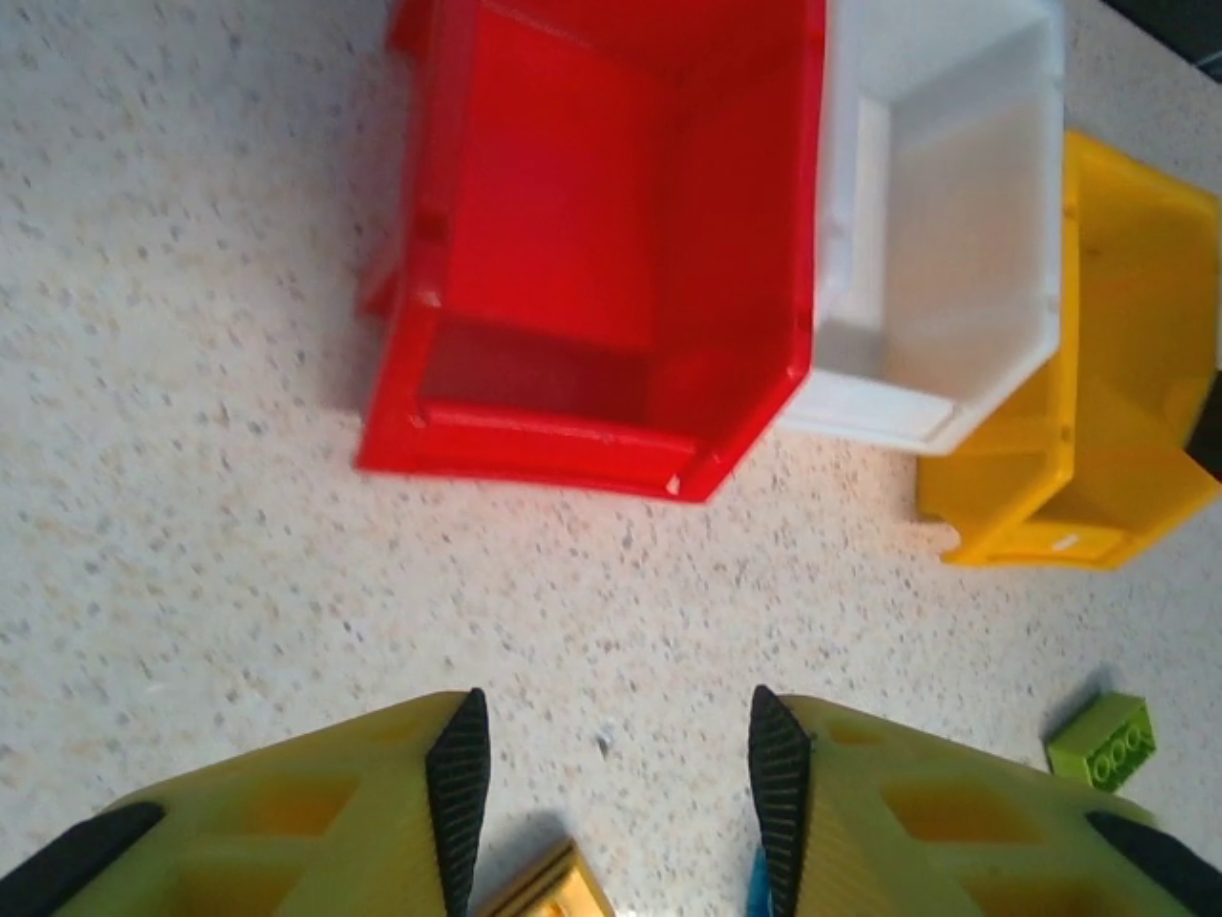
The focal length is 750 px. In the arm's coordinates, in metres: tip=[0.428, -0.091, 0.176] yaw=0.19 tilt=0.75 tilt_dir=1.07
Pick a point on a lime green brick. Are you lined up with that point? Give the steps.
Lime green brick: pixel (1100, 749)
Spot straight below the gripper: (363, 600)
Error right in the picture ~ 0.375 m
Error up in the picture ~ -0.096 m
Picture right, in the arm's axes = (cos(yaw), sin(yaw)) = (cos(0.19), sin(0.19)) = (0.982, 0.189)
Picture up, in the arm's axes = (-sin(yaw), cos(yaw)) = (-0.189, 0.982)
Move = error right * picture right + error up * picture up = 0.375 * (0.982, 0.189) + (-0.096) * (-0.189, 0.982) = (0.386, -0.023) m
Goal = tip + move = (0.428, -0.091) + (0.386, -0.023) = (0.814, -0.114) m
Distance to move = sqrt(0.386**2 + (-0.023)**2) = 0.387 m
Lined up (within 0.02 m)? 0.387 >= 0.02, so no
